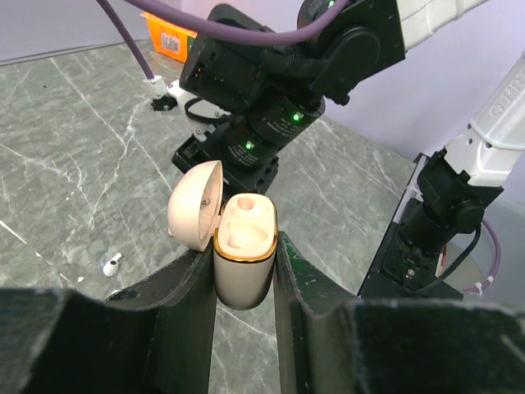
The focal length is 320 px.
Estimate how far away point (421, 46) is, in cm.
60.4
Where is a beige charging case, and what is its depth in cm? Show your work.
Location: (243, 230)
Edge pixels: (186, 173), (270, 282)
Apparent span = √((270 - 186)² + (282 - 173)²) = 138 px
True span ≈ 4.9 cm
Distance from the camera = focal length · true span / apparent span = 320 · 4.9 / 138 = 11.4 cm
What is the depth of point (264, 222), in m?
0.124
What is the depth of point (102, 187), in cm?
42.6
